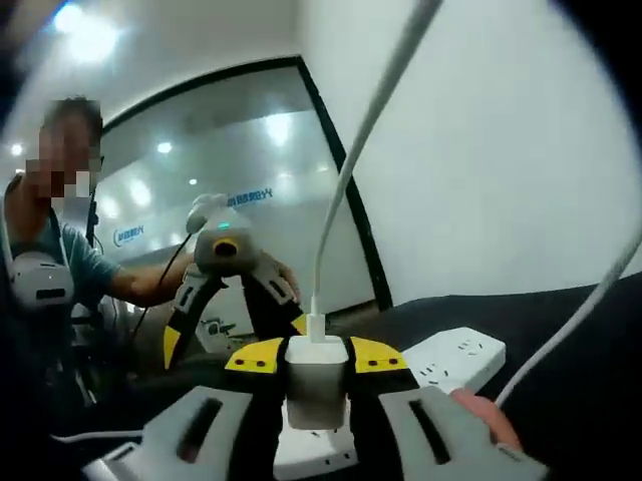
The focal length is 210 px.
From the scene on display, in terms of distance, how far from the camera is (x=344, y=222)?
0.868m

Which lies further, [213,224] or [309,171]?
[309,171]

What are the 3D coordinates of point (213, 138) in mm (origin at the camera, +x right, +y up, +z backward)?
(-540, 510, -882)

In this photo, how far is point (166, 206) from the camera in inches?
30.85

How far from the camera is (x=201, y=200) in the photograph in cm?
21.1

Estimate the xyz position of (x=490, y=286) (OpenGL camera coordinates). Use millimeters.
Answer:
(329, -90, -306)

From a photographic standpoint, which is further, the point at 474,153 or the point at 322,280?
the point at 322,280

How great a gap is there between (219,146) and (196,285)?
908 millimetres

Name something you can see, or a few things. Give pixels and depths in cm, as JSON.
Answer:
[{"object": "charger", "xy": [316, 373], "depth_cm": 7.9}, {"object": "strip", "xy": [456, 359], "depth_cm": 12.3}]

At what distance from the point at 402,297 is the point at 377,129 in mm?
559

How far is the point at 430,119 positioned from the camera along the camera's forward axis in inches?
14.03

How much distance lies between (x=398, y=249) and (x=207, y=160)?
2.985 ft

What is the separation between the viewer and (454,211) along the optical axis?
376mm

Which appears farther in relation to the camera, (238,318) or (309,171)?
(309,171)

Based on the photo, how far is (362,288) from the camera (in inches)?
32.51

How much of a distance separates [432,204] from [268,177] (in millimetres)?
671

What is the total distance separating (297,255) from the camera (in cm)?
81.5

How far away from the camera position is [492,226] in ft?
0.939
